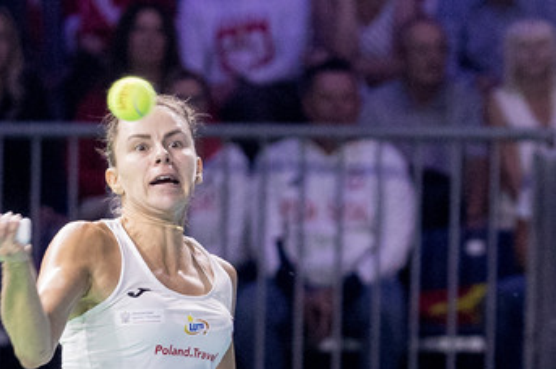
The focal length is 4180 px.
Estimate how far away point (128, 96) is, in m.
7.141
